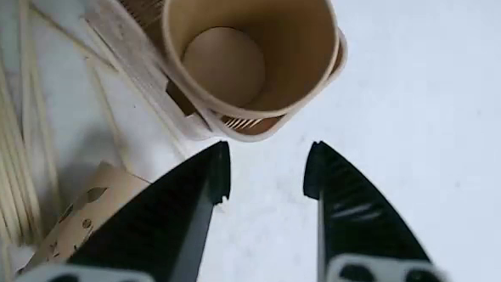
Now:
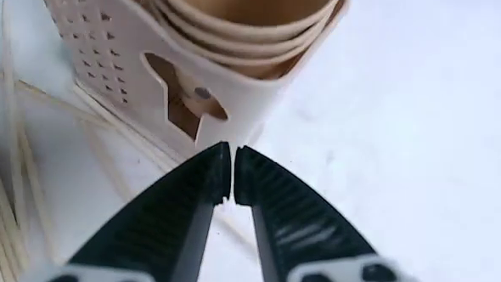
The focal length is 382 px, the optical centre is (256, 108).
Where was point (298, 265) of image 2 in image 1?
on the gripper
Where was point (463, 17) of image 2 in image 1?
[477, 21]
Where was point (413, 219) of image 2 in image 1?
hidden
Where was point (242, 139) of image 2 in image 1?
[223, 133]
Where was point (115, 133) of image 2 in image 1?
[117, 76]
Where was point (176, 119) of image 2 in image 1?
[171, 93]
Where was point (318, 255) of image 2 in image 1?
on the gripper
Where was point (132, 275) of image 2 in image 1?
on the gripper
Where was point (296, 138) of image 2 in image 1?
hidden
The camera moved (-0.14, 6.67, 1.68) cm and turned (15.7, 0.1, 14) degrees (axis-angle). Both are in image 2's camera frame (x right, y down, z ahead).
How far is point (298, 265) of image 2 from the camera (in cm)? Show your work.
Same point in image 1: it moves with the camera, so can't triangulate
Estimated depth ≈ 8.3 cm
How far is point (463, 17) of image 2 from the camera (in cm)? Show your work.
Same point in image 1: (477, 21)
Lens distortion: small
Without the rotation = (477, 21) rotated by (-15.7, -0.1, -14) degrees = (453, 78)
Parallax in y = 78 - 17 = 61 px
Pixels from centre = 78 - 108 = -30 px
Depth = (focal length × move down - pixels from centre × move ahead) / parallax = (382 × 6.67 - (-30) × 1.68) / 61 = (2547.94 - (-50.4)) / 61 = 2598.34 / 61 = 42.6 cm
